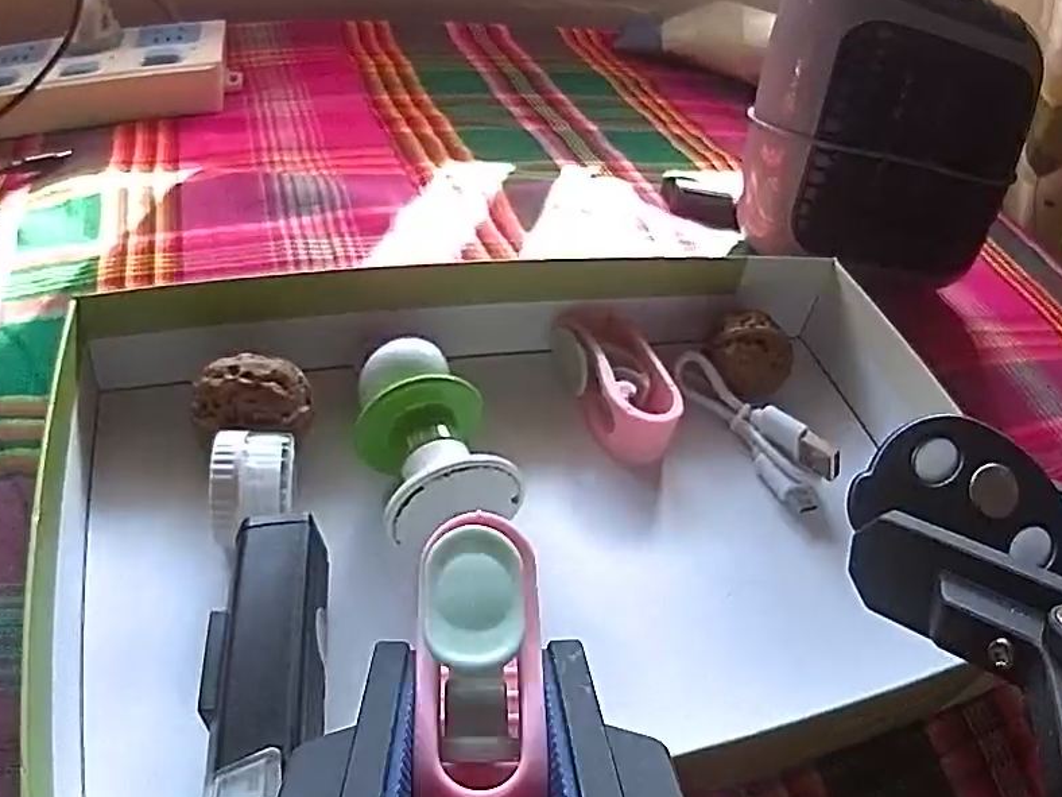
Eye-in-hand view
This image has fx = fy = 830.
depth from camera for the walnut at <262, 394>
195 mm
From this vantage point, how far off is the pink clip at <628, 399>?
230 mm
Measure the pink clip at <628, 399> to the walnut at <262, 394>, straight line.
100 mm
